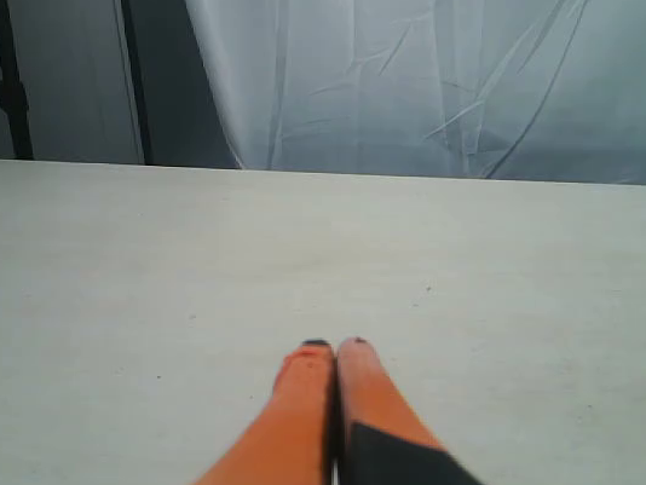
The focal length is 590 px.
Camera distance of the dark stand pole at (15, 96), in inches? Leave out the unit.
29.5

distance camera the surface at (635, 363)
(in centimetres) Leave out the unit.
42.4

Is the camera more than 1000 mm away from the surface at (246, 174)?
No.

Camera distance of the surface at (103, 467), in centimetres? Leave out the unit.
34.2

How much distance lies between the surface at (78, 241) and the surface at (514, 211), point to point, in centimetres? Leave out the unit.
43.6

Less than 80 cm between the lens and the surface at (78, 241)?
Yes.

